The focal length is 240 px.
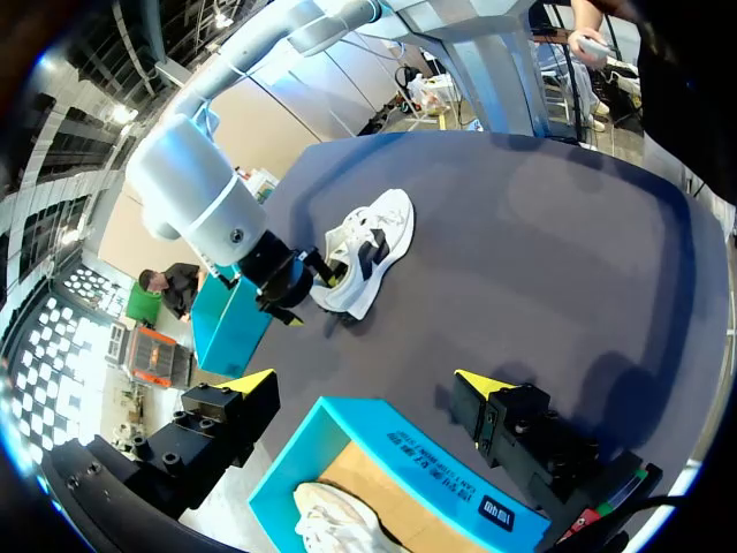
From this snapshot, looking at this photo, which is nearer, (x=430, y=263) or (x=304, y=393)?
(x=430, y=263)

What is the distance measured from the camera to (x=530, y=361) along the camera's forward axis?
0.881ft

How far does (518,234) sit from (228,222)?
42.6cm

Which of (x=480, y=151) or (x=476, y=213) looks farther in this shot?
(x=480, y=151)

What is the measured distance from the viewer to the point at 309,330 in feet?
1.784

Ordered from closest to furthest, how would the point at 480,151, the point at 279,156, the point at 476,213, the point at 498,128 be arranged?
the point at 476,213, the point at 480,151, the point at 498,128, the point at 279,156

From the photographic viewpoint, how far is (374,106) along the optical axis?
2.325 m

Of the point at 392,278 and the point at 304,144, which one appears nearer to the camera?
the point at 392,278

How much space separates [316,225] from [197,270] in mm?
1795

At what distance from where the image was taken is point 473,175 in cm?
45.0

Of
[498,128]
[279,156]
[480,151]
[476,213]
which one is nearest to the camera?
[476,213]

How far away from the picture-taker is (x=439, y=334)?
1.211 feet

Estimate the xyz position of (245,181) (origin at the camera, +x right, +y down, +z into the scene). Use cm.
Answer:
(-105.9, -88.6, 182.4)

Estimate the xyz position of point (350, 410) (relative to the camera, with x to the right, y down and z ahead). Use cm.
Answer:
(-2.0, 16.2, 27.8)

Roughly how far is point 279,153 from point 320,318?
2.129 meters

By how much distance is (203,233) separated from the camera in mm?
222

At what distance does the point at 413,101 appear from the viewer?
2.023m

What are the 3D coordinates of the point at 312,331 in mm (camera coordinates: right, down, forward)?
(-122, 111, 537)

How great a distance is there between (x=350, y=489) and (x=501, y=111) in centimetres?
112.9

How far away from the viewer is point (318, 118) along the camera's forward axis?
201.6cm

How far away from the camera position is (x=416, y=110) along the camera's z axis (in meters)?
2.066

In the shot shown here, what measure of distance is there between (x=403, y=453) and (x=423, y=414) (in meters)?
0.105

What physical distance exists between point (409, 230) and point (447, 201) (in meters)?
0.106
